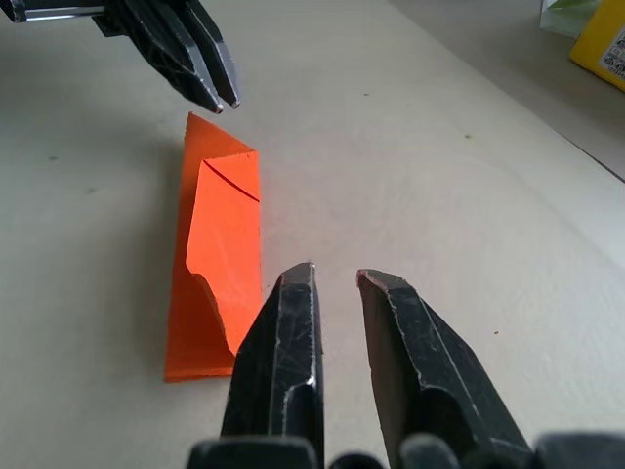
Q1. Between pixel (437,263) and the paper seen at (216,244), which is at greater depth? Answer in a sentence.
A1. Between the paper seen at (216,244) and pixel (437,263), the one that lies farther from the camera is pixel (437,263).

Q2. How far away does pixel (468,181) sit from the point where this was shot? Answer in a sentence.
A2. The distance between the lens and pixel (468,181) is 22.4 cm.

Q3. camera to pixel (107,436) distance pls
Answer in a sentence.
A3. The depth at pixel (107,436) is 13.5 cm.

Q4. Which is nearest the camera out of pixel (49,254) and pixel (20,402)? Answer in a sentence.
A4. Between pixel (20,402) and pixel (49,254), the nearer to the camera turns out to be pixel (20,402).

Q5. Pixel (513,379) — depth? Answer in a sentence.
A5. Pixel (513,379) appears at a camera distance of 15.5 cm.

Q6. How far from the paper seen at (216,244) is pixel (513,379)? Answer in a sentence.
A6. distance from pixel (513,379) to the paper seen at (216,244) is roughly 13.2 cm

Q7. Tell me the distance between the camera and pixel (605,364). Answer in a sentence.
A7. From the viewpoint of this photo, pixel (605,364) is 16.2 cm away.

